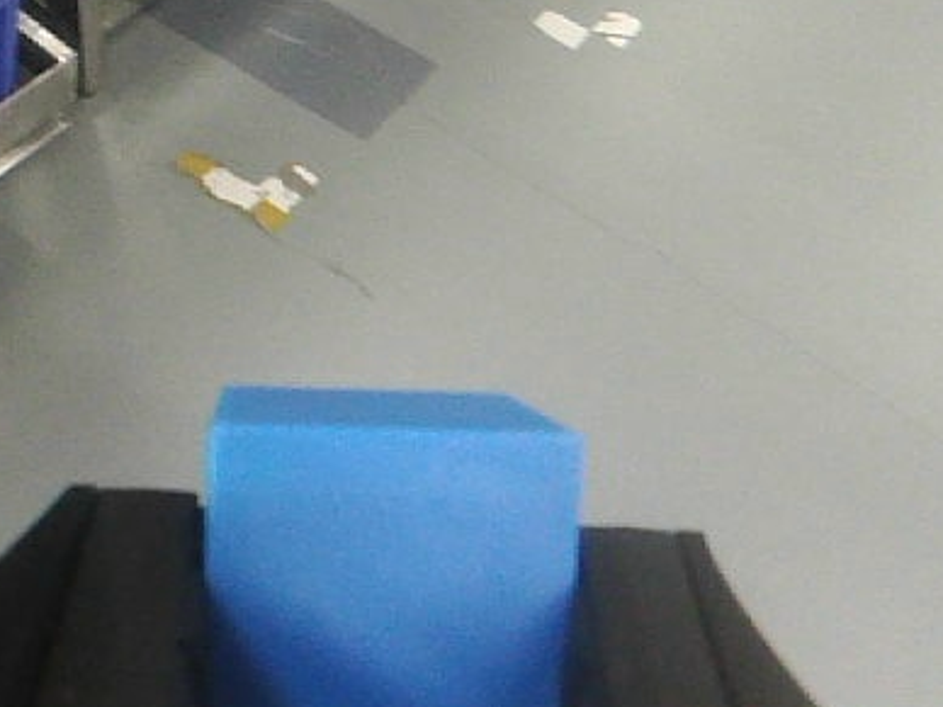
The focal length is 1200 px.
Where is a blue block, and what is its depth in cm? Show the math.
Pixel: (392, 533)
Edge pixels: (212, 589), (569, 600)
Size in pixels = √((569 - 212)² + (600 - 589)²) = 357 px
Actual size ≈ 3.1 cm
Distance = focal length × actual size / size in pixels = 1200 × 3.1 / 357 = 10.4 cm
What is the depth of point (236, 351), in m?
1.023
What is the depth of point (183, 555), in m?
0.103
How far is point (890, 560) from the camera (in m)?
1.127
